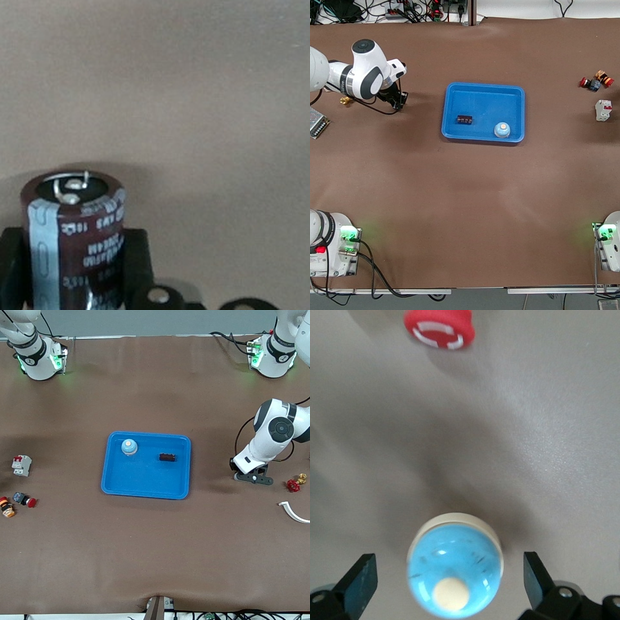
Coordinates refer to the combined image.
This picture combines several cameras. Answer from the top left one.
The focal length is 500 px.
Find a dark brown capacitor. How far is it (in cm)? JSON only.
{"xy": [75, 248], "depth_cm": 13.4}
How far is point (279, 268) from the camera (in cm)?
17.7
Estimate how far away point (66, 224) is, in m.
0.133
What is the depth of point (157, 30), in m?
0.164
